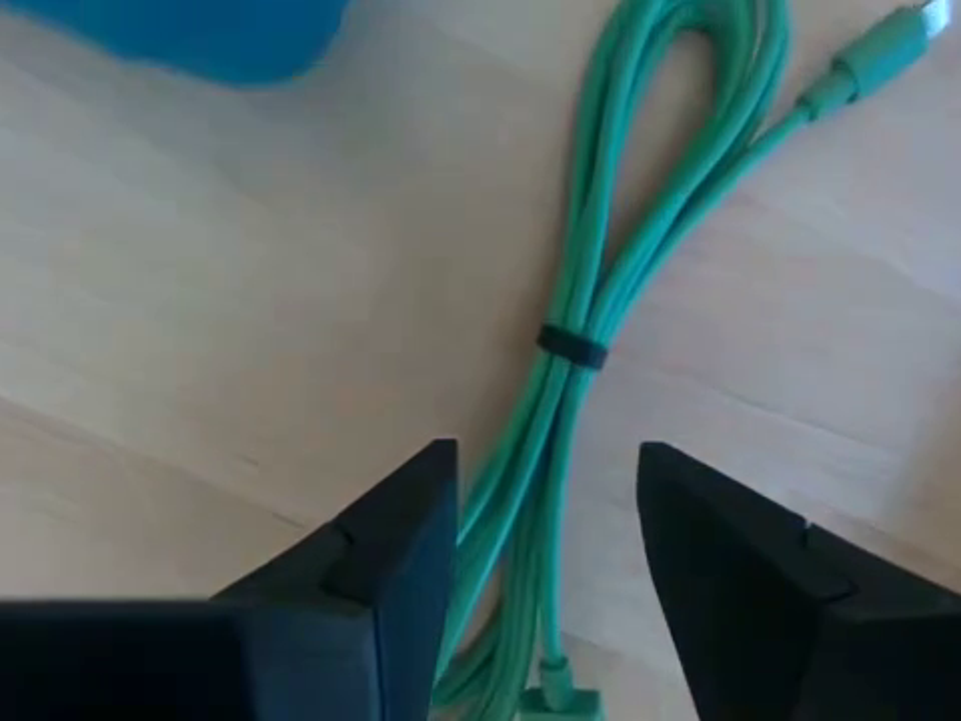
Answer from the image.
<question>To get the tool pointing straight at the blue bin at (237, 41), which way do I go and by how much?
[A] left: 2 inches; down: 3 inches
[B] left: 2 inches; up: 3 inches
[C] right: 2 inches; up: 3 inches
[D] right: 2 inches; down: 3 inches</question>
<answer>B</answer>
<question>how far forward along the gripper's axis is the blue bin relative to the finger tips
[A] 2 inches
[B] 1 inch</question>
<answer>B</answer>
